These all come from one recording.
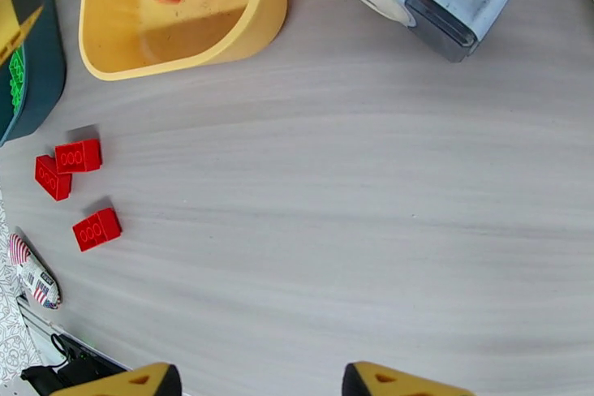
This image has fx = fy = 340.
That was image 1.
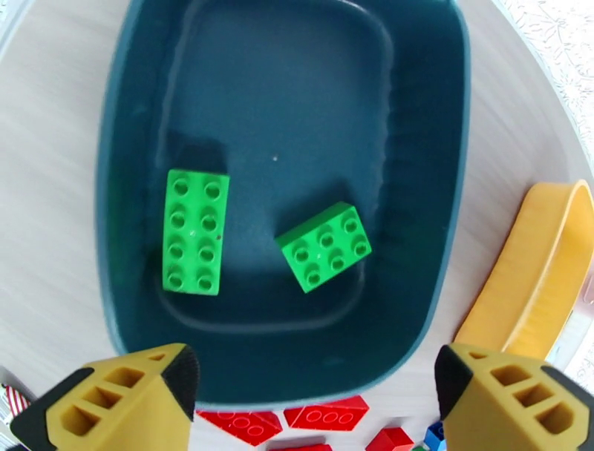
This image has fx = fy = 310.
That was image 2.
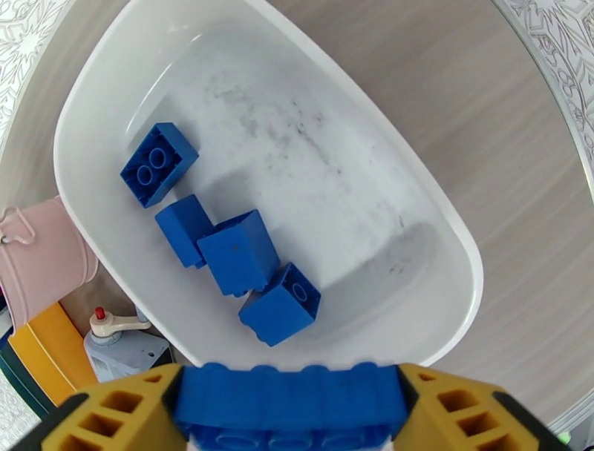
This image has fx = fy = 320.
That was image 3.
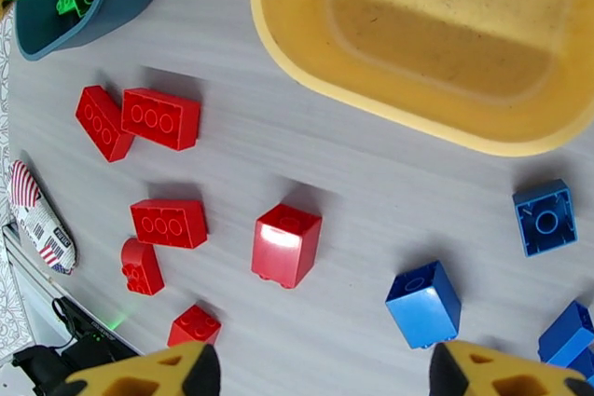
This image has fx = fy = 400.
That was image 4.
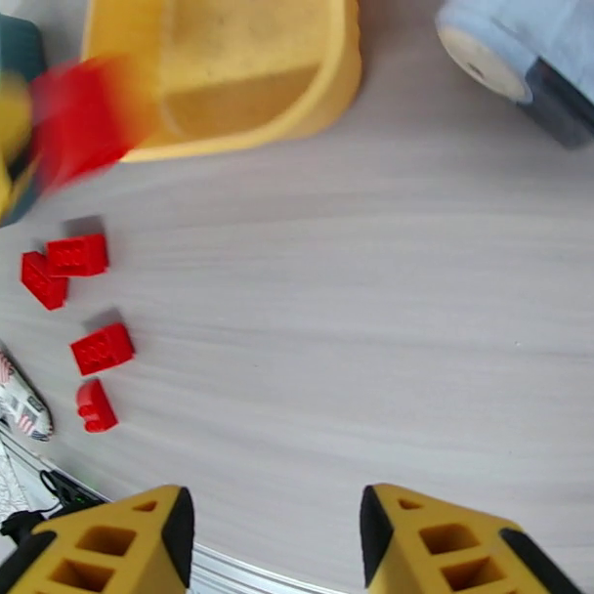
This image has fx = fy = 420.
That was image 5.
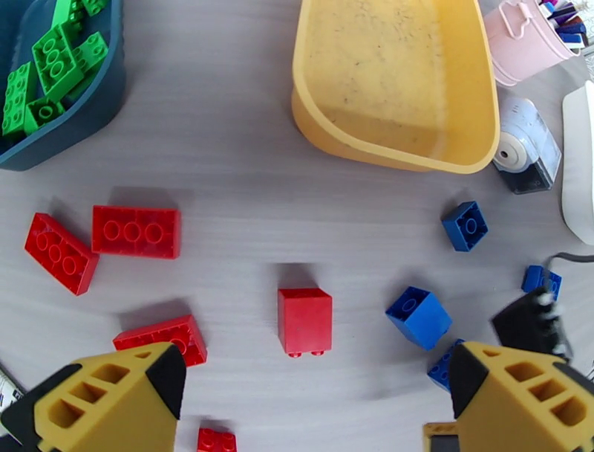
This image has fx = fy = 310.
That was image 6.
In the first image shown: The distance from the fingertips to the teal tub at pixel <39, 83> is 364 millimetres.
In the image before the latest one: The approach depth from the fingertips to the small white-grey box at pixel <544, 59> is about 74 millimetres.
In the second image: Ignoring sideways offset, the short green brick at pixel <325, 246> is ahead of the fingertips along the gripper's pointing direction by 90 millimetres.
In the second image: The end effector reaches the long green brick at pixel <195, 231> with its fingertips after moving 57 millimetres left, 11 millimetres up and 71 millimetres forward.
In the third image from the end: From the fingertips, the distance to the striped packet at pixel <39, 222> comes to 434 millimetres.
